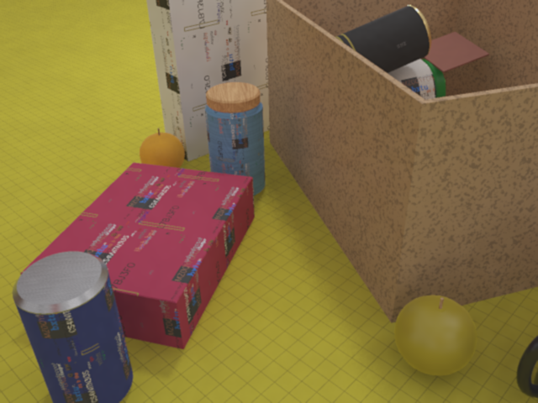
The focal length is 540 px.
<question>Tell me how far into the scene the spot at pixel (537,133) sits, measured from the camera.
A. 17.0 inches
B. 5.2 inches
C. 2.8 inches
D. 9.4 inches</question>
<answer>A</answer>
<question>Which is at less depth: the box at pixel (163,244) or the jar at pixel (236,131)?
A. the box
B. the jar</question>
<answer>A</answer>
<question>Find the distance between the jar at pixel (236,131) and the can at pixel (75,328).
A. 5.3 inches
B. 12.8 inches
C. 3.4 inches
D. 8.3 inches</question>
<answer>B</answer>
